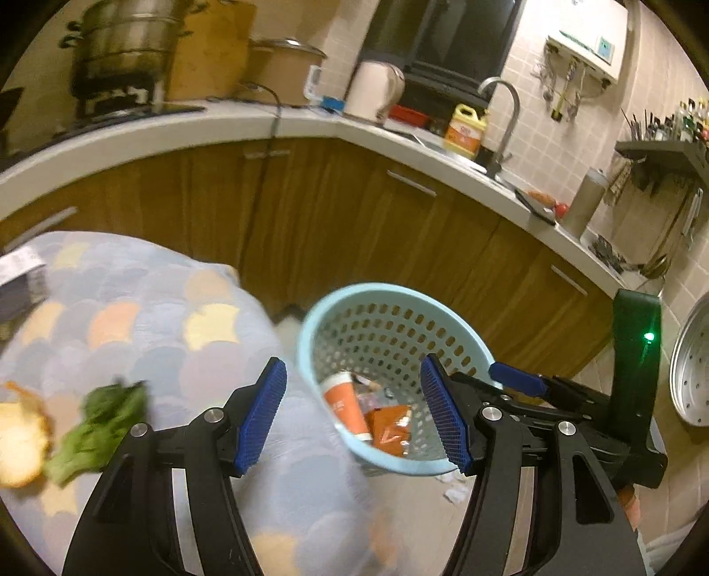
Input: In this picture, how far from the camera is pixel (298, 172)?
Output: 663 millimetres
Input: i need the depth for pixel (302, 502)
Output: 126 millimetres
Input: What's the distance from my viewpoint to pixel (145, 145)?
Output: 267 millimetres
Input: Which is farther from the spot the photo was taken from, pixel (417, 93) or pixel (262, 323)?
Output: Pixel (417, 93)
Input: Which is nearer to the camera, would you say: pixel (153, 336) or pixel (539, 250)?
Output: Pixel (153, 336)
